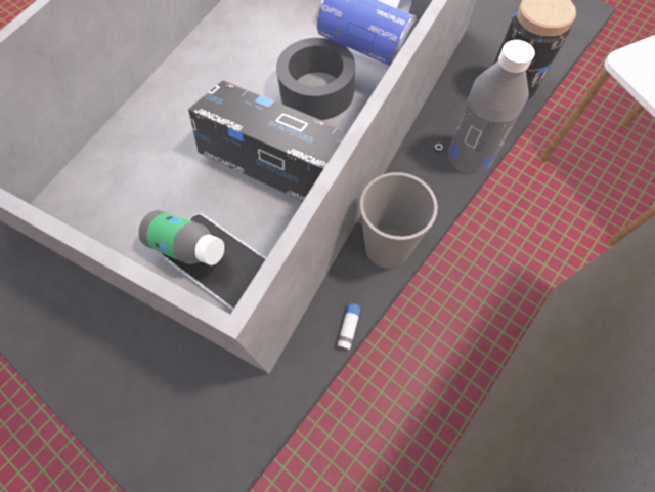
please estimate depth for the battery at x=349, y=326
a: 47 centimetres
b: 77 centimetres
c: 126 centimetres
a: 47 centimetres
What's the range from the camera to the surface at x=57, y=130?
a: 106 centimetres
b: 393 centimetres
c: 55 centimetres
d: 204 centimetres
c: 55 centimetres
Report the depth value at the can at x=365, y=27.
a: 27 centimetres
b: 55 centimetres
b: 55 centimetres
the camera and the cup at x=395, y=215 more than 30 centimetres apart?
a: No
b: Yes
b: Yes
What depth would a depth sensor at the camera report for the surface at x=165, y=30?
a: 32 centimetres
b: 8 centimetres
c: 64 centimetres
d: 17 centimetres
c: 64 centimetres
Is the surface at x=27, y=205 set back farther from the camera than the surface at x=392, y=140?
a: Yes
b: No
b: No
